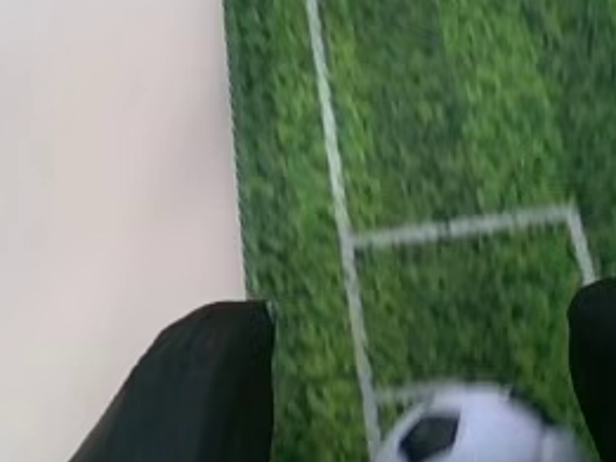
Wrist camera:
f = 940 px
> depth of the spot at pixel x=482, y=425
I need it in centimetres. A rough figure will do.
9 cm
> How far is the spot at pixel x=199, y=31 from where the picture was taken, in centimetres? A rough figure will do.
15 cm
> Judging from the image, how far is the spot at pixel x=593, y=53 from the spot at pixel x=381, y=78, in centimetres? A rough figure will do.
3 cm
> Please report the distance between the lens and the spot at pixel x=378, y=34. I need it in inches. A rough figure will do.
5 in
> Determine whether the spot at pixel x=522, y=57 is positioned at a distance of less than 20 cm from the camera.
yes
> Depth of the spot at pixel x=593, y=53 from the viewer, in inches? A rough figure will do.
5 in
